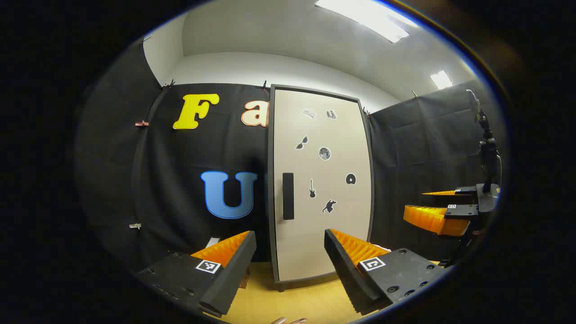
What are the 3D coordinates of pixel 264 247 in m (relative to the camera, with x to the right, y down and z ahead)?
(-0.140, 0.607, 0.770)

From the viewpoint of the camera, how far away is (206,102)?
0.747 metres

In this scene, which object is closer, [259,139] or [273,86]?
[273,86]

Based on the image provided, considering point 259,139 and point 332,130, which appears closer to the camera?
point 332,130

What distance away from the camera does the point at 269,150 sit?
0.415 meters

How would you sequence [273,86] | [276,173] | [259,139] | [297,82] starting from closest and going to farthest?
1. [276,173]
2. [273,86]
3. [259,139]
4. [297,82]

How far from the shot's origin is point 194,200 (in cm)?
66.4

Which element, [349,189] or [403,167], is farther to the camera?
[403,167]

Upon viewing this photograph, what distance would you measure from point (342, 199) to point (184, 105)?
1029 mm

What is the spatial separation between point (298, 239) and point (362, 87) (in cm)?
214.8

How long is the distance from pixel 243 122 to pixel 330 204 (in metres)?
0.735

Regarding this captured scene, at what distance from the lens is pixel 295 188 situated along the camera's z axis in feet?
1.327

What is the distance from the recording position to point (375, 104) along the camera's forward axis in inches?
61.57

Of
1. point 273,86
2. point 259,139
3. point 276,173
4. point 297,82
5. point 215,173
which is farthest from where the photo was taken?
point 297,82

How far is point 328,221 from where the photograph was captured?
0.405 meters

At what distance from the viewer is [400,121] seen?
0.906m

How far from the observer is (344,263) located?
73 millimetres

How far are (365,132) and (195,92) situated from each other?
40.80 inches

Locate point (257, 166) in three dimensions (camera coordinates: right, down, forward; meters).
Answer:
(-0.173, 0.014, 0.843)

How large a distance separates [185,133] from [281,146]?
642 mm

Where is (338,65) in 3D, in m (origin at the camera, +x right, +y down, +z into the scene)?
(0.689, -1.482, 1.394)

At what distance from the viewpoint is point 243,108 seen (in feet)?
2.814

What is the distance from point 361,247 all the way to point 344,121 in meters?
0.493
